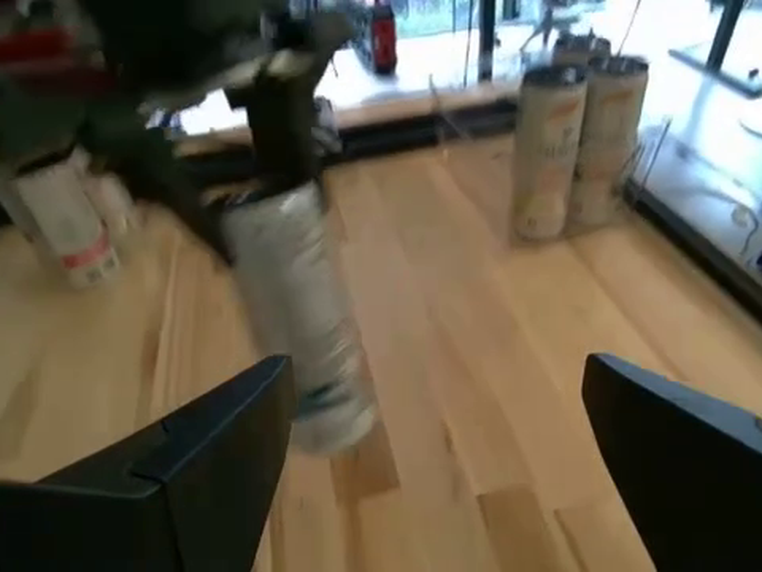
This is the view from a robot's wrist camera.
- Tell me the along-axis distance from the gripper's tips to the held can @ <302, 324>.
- About 16.0 centimetres.
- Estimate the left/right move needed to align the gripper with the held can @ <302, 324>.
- Should be 6.3 centimetres to the left.
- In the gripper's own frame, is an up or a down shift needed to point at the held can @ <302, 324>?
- Move the gripper down.
